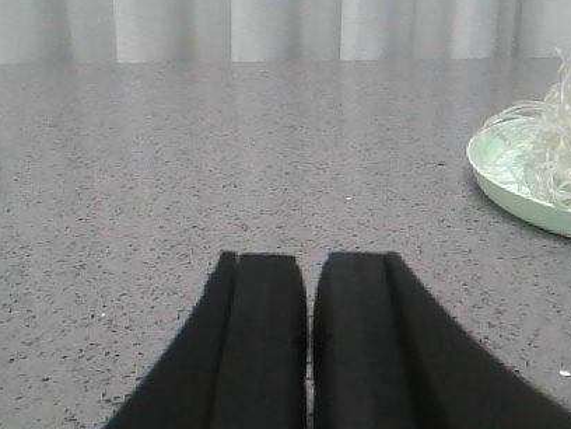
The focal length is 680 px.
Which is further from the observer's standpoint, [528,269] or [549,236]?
[549,236]

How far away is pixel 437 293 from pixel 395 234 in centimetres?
6.1

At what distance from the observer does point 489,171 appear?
0.422 m

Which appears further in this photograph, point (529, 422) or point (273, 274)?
point (273, 274)

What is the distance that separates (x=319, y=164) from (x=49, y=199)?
17.6cm

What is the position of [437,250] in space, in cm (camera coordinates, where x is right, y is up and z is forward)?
(7.8, -1.8, 35.6)

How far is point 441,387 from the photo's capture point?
7.8 cm

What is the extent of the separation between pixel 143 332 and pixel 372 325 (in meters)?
0.217

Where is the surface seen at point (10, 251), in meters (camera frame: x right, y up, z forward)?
(-0.144, -0.019, 0.372)

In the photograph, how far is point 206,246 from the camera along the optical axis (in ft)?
1.213

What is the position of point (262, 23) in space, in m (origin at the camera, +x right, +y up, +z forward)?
(-0.027, 0.218, 0.767)

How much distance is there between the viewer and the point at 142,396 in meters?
0.081

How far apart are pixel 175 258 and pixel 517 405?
294mm

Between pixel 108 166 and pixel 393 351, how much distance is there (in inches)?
16.41

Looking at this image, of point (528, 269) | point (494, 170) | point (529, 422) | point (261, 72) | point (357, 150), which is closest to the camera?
point (529, 422)

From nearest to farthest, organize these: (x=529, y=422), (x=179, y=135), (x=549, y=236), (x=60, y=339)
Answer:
(x=529, y=422), (x=60, y=339), (x=549, y=236), (x=179, y=135)

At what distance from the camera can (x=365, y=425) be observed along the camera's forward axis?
0.264ft

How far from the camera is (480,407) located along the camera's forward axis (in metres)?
0.075

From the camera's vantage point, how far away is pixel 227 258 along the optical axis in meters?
0.116

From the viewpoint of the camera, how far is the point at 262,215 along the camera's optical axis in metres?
0.402

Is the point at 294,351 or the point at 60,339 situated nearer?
the point at 294,351

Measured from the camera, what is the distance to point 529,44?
0.786 m

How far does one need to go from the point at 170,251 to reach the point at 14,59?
1.756ft
